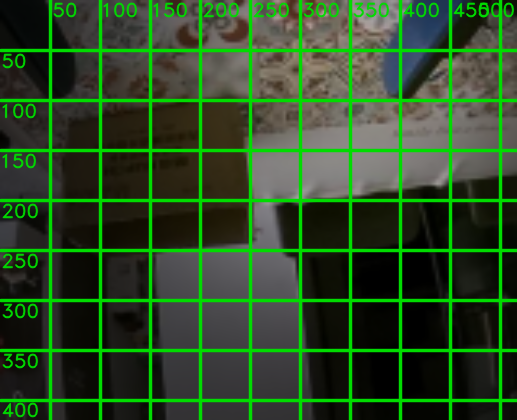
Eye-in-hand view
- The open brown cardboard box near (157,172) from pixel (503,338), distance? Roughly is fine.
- 6ft
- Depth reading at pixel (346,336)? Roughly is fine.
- 5ft
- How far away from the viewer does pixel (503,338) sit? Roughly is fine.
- 5ft
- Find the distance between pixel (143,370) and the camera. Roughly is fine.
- 13ft
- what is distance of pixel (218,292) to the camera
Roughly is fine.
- 5ft
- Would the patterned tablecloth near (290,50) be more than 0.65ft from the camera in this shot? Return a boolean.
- true
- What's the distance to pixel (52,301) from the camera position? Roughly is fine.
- 8ft
